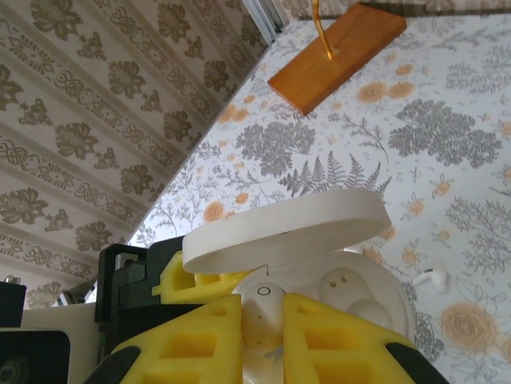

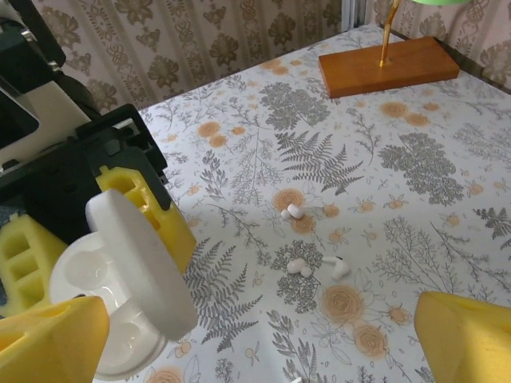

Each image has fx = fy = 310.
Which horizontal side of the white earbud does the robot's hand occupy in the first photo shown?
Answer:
left
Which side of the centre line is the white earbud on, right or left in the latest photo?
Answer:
right
